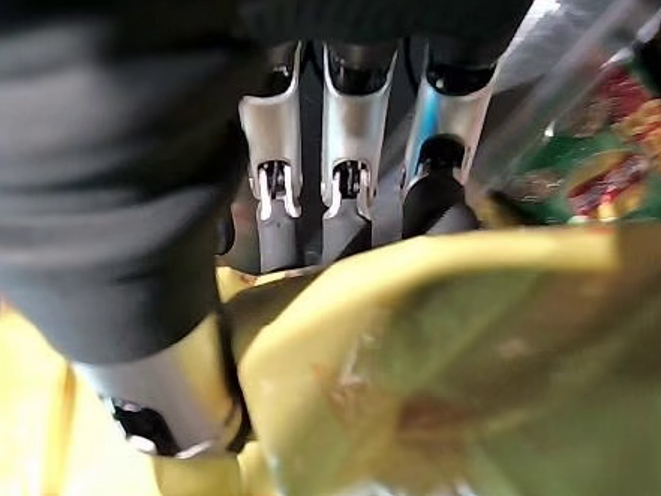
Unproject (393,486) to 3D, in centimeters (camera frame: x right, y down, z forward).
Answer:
(1.3, 4.7, 9.2)

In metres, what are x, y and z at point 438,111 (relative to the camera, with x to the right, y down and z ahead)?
(0.031, -0.039, 0.148)

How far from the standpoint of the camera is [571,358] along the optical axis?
96 millimetres

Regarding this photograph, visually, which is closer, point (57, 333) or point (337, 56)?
point (57, 333)

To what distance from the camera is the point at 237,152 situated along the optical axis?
77mm

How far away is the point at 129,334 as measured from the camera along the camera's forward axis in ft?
0.281

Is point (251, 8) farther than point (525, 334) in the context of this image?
No

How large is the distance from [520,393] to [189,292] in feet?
0.217

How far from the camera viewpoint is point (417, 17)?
0.272 ft

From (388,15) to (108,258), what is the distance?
0.058m

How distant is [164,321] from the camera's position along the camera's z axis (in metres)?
0.087

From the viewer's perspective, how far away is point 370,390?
101mm

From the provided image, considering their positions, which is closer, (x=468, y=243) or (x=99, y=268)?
(x=99, y=268)

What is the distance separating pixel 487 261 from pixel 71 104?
82 mm

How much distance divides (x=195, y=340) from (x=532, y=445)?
6.7cm

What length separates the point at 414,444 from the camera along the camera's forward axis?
0.305ft

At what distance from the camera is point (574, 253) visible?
10.2cm

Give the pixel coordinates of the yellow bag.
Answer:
(462, 396)
